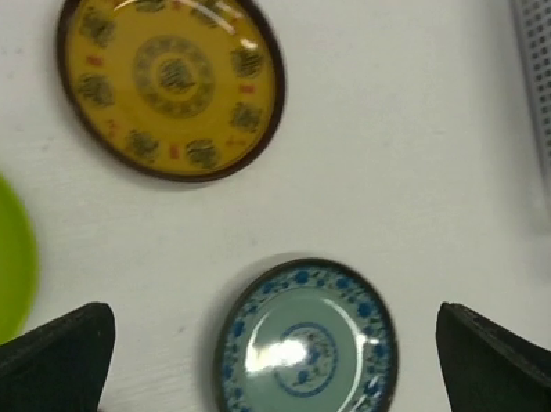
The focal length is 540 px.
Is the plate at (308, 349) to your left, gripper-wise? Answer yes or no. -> No.
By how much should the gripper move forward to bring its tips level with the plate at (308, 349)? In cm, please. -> Approximately 11.4 centimeters.
